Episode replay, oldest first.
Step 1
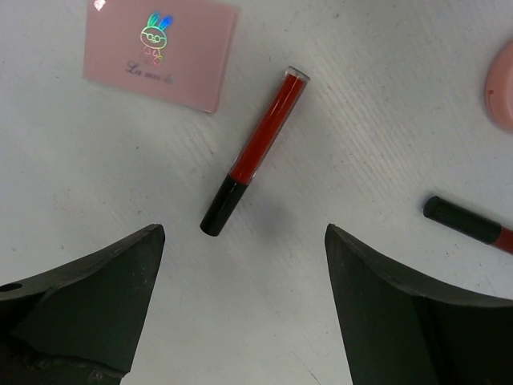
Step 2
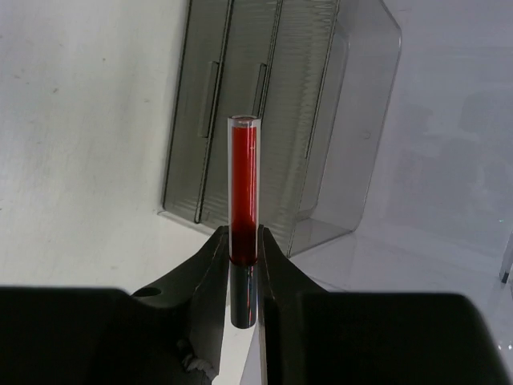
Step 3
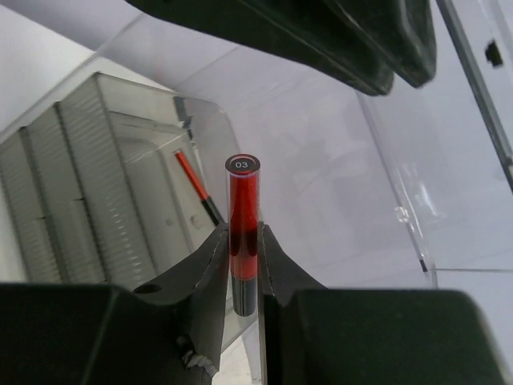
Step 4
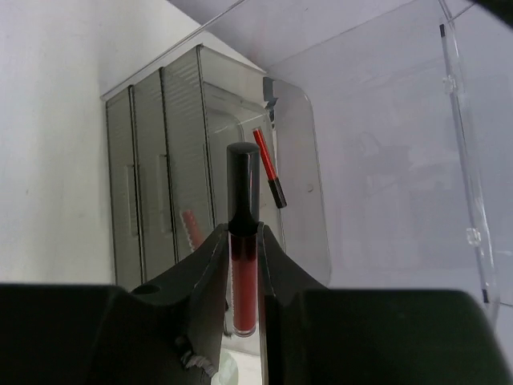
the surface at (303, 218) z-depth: 0.395 m
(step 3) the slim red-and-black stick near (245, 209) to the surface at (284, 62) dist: 0.467 m
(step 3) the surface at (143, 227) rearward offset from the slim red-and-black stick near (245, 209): 0.108 m
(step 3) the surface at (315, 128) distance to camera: 0.489 m
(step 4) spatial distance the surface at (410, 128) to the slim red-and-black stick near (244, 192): 0.420 m
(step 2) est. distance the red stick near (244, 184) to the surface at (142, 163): 0.213 m
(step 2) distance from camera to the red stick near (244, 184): 0.129 m
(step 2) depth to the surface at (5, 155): 0.214 m
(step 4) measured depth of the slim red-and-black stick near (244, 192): 0.126 m
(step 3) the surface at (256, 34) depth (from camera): 0.082 m
